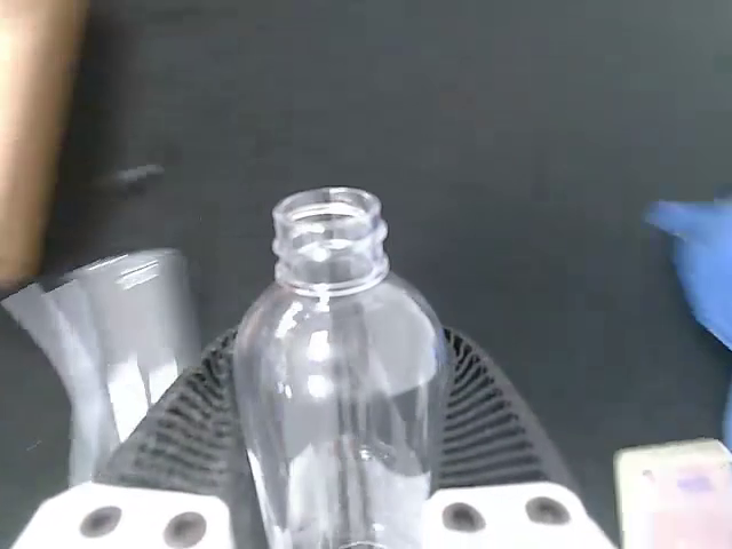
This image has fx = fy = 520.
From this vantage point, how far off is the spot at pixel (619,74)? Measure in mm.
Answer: 333 millimeters.
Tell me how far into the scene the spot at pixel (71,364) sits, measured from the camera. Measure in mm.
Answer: 249 millimeters.
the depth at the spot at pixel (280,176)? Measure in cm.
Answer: 28.1 centimeters.
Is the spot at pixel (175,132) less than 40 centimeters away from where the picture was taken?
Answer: Yes.
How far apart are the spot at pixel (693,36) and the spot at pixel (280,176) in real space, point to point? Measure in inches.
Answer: 11.6 inches.
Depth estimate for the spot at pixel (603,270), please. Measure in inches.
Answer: 12.2 inches.
